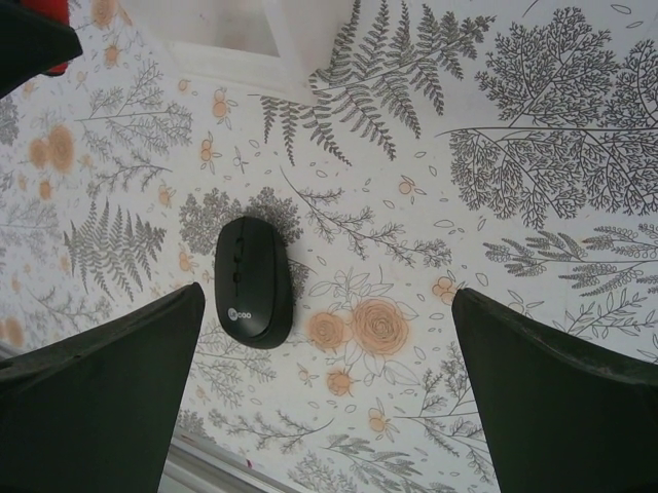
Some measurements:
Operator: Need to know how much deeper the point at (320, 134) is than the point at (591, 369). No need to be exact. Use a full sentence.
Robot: The additional distance from the camera to the point at (320, 134), beyond the point at (591, 369), is 19 cm.
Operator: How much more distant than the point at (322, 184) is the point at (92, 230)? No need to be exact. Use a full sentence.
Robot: From the camera, the point at (92, 230) is more distant than the point at (322, 184) by 13 cm.
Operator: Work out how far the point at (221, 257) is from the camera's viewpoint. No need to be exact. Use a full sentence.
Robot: The depth at the point at (221, 257) is 29 cm.
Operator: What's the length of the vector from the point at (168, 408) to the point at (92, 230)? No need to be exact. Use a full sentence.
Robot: The actual distance between the point at (168, 408) and the point at (92, 230) is close to 34 cm.
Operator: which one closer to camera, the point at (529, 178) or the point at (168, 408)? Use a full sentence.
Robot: Between the point at (529, 178) and the point at (168, 408), the one more in the foreground is the point at (168, 408).
